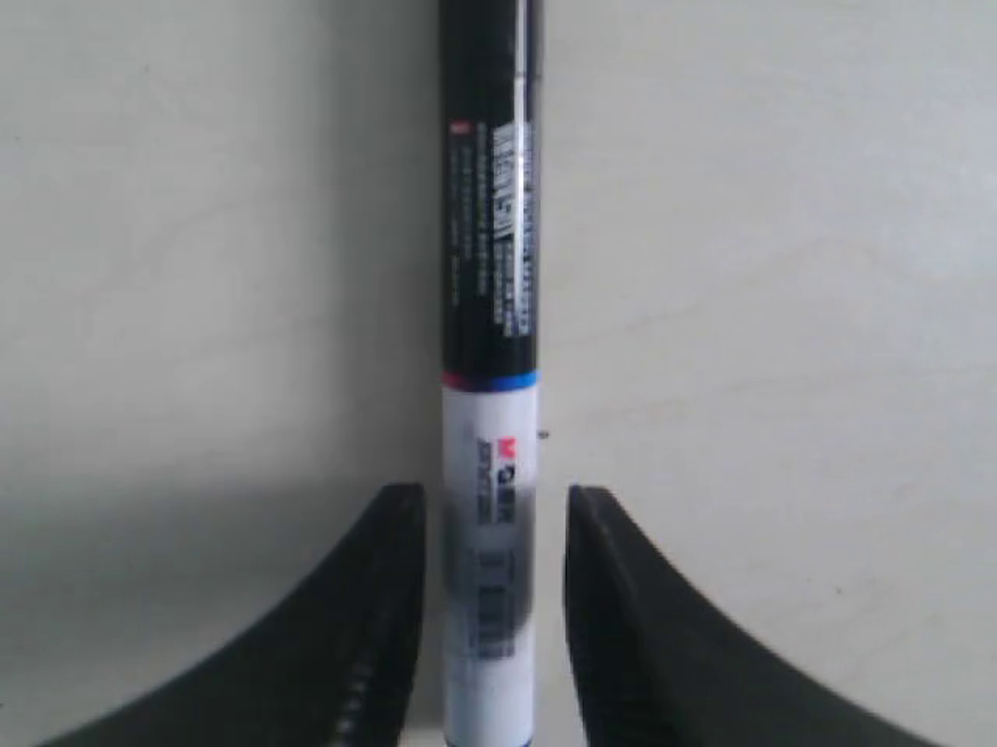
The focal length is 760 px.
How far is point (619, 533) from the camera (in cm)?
9.9
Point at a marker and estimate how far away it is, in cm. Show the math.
Position in the image: (491, 312)
Edge pixels: (443, 373), (538, 373)
Size in pixels = 538 - 443 = 95 px
Physical size ~ 1.5 cm
Depth = focal length * physical size / size in pixels = 760 * 1.5 / 95 = 12.0 cm
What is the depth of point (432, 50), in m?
0.12
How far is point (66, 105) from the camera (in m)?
0.12
